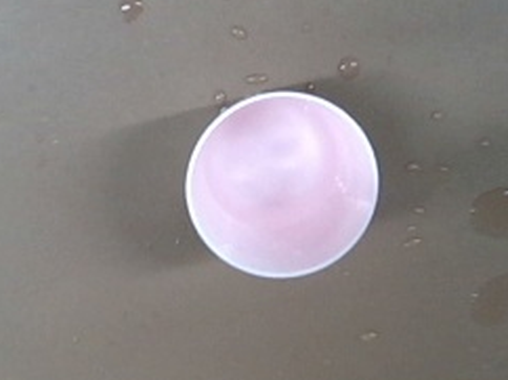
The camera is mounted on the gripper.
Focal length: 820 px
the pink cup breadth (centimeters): 9.0
